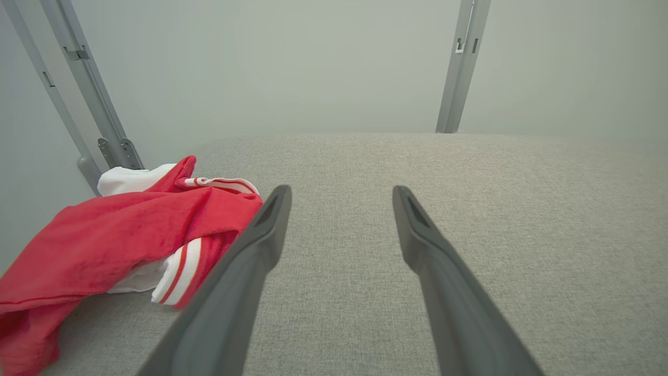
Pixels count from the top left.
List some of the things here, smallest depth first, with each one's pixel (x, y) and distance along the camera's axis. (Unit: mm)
red and white jacket: [170, 277], 180 mm
red and white jacket: [181, 225], 207 mm

